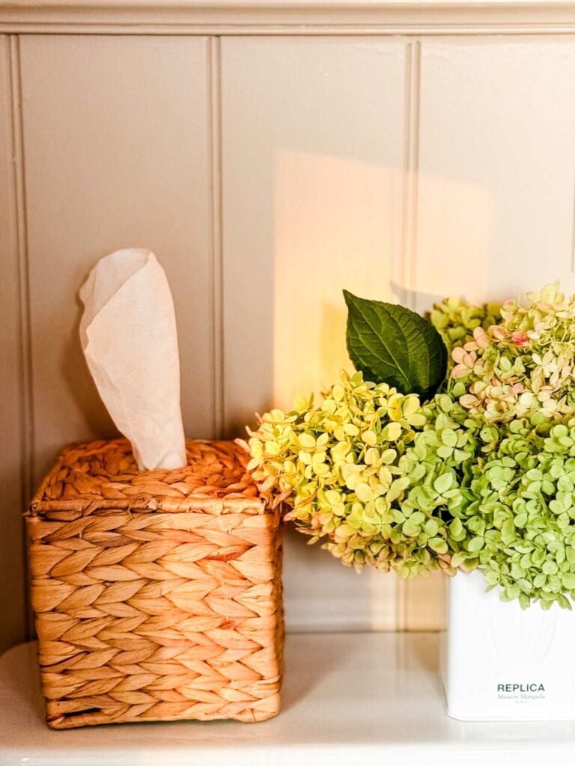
- What distance is the surface at (541,371) from the camera at? Give it in inches. Reply in plain English.
- Maybe 28.8 in.
- Could you work out the distance between the tissue box lid at (147,489) and the surface at (541,371)? Give it in inches. Reply in plain English.
- roughly 9.6 in
- Does the camera see the seagrass basket at (156,588) at a greater distance than the surface at (465,179)? Answer yes or no.
- No
- Along the viewing direction, how far away is the tissue box lid at (147,489)? Give it in inches. Reply in plain English.
- Its depth is about 29.9 in.
- Give the depth of the white tissue at (135,354) relative to the camera. Give it in inches. Reply in plain English.
- Somewhere near 30.2 in.
